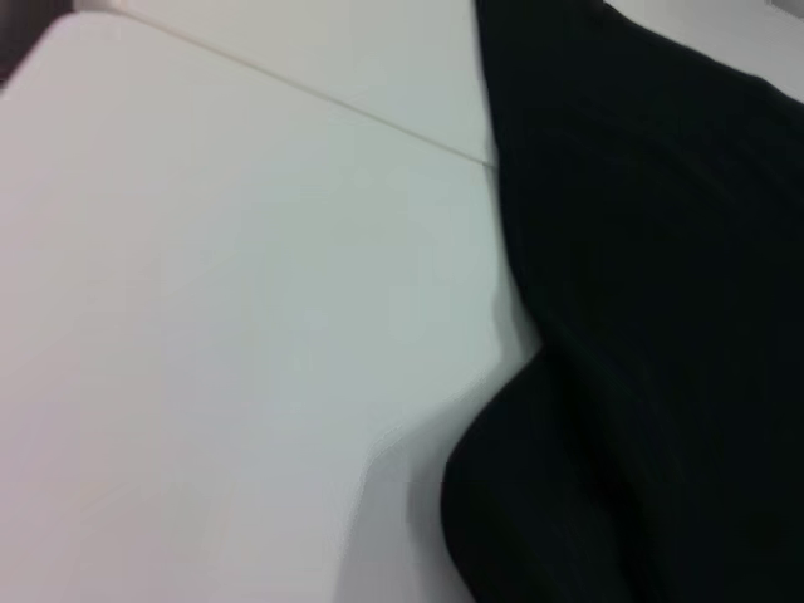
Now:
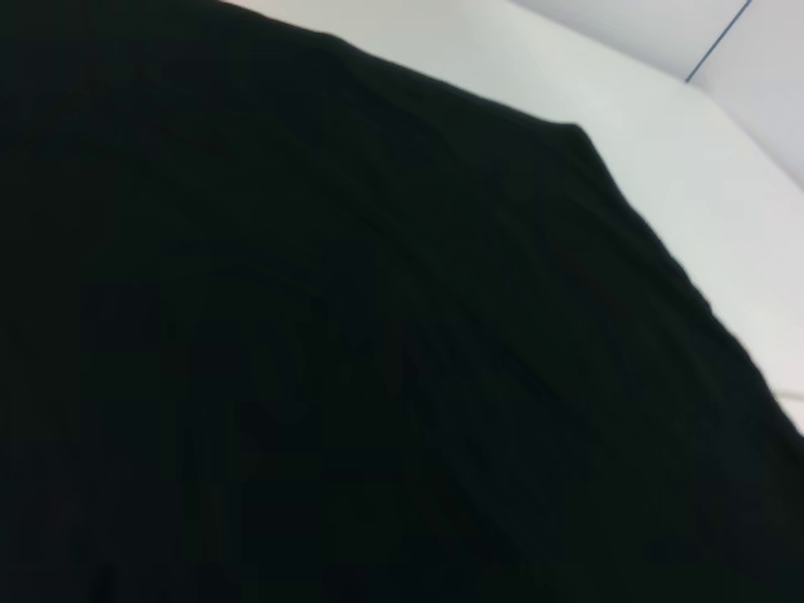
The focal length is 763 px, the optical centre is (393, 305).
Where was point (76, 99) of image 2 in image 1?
[625, 112]
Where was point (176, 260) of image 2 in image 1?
[703, 228]
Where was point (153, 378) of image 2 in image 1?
[709, 298]
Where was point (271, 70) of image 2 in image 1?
[730, 104]
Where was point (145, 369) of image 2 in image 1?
[703, 291]
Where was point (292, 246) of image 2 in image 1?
[768, 235]
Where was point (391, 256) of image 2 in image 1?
out of view
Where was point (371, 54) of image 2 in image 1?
[793, 99]
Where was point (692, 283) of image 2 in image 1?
out of view
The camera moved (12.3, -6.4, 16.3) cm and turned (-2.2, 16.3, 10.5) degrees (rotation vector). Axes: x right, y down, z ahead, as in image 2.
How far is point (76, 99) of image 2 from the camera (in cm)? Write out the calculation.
Match in image 1: (625, 112)
Lens distortion: small
With the camera's turn undone = (625, 112) rotated by (2.2, -16.3, -10.5) degrees = (363, 70)
Parallax in x = 363 - 76 = 287 px
Pixels from centre = 363 - 393 = -30 px
Depth = (focal length * move right - pixels from centre * move ahead) / parallax = (763 * 12.3 - (-30) * 16.3) / 287 = (9384.9 - (-489)) / 287 = 9873.9 / 287 = 34.4 cm
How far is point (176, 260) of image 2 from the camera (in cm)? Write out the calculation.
Match in image 1: (703, 228)
Lens distortion: small
With the camera's turn undone = (703, 228) rotated by (2.2, -16.3, -10.5) degrees = (453, 172)
Parallax in x = 453 - 176 = 277 px
Pixels from centre = 453 - 393 = 60 px
Depth = (focal length * move right - pixels from centre * move ahead) / parallax = (763 * 12.3 - 60 * 16.3) / 277 = (9384.9 - 978) / 277 = 8406.9 / 277 = 30.3 cm
